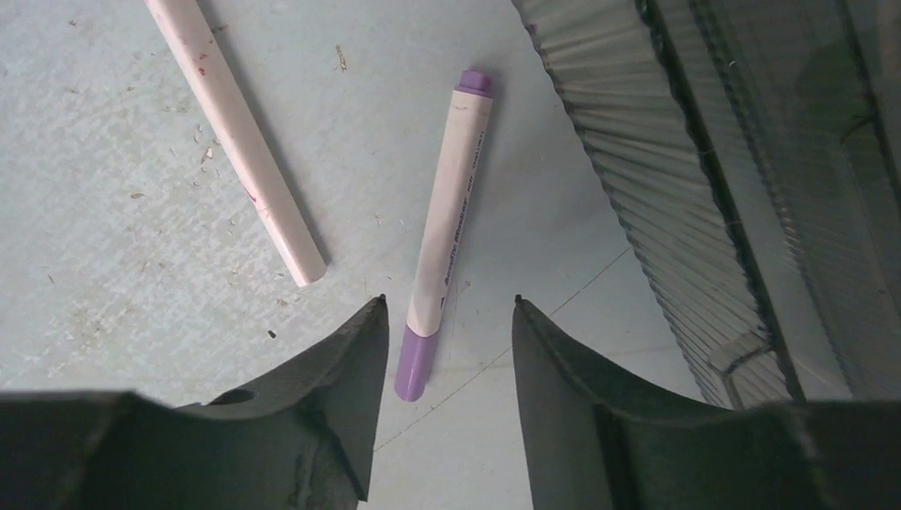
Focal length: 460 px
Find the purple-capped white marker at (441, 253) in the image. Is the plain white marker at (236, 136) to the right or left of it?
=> left
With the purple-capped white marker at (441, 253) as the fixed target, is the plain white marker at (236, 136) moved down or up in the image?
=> down
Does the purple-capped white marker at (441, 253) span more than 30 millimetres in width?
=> No.
